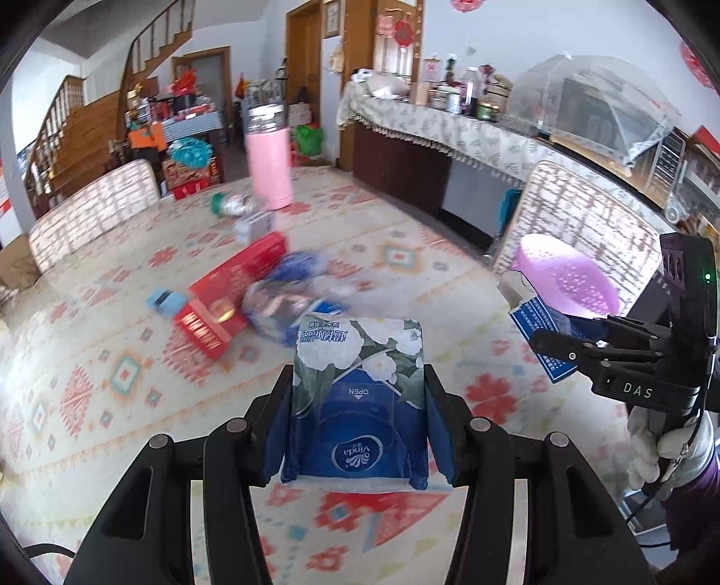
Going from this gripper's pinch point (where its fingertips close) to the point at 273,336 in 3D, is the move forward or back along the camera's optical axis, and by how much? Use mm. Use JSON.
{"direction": "forward", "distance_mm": 127}

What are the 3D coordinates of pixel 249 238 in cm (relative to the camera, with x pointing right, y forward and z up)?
(-15.3, 36.0, 8.5)

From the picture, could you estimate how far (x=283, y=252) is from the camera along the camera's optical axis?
0.324 meters

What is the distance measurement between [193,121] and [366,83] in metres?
1.779

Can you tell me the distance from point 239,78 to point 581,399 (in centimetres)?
524.4

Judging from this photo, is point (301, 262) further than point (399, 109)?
No

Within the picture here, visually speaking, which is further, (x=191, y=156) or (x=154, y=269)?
(x=191, y=156)

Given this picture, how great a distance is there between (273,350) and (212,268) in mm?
173

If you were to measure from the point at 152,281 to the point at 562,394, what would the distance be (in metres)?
0.534

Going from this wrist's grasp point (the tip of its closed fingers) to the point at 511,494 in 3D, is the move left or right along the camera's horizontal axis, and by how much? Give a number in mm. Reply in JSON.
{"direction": "right", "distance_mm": 35}

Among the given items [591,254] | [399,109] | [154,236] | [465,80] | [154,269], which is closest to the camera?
[154,269]

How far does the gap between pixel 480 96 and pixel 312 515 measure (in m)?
1.459

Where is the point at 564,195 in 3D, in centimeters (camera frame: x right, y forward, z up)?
(50.9, 51.0, 25.9)

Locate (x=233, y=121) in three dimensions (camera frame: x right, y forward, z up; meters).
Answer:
(-1.967, 3.359, 2.797)

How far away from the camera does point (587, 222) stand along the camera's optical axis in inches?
18.83

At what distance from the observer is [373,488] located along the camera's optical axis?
81 millimetres

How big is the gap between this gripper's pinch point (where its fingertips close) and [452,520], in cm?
14.7

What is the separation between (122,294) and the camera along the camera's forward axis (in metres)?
0.297

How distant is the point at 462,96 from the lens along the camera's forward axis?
0.915 m

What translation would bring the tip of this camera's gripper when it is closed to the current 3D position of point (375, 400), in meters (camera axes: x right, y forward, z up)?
(0.006, -0.033, -0.002)

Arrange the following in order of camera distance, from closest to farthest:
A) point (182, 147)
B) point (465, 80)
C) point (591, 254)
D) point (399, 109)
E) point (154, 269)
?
point (154, 269)
point (591, 254)
point (465, 80)
point (399, 109)
point (182, 147)

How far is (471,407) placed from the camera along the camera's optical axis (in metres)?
0.217

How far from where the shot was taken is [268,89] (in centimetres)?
276.3

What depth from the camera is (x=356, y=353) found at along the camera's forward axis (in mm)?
106

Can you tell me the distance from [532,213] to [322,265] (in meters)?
0.600

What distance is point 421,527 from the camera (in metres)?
0.145

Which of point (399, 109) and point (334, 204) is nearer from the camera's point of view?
point (334, 204)
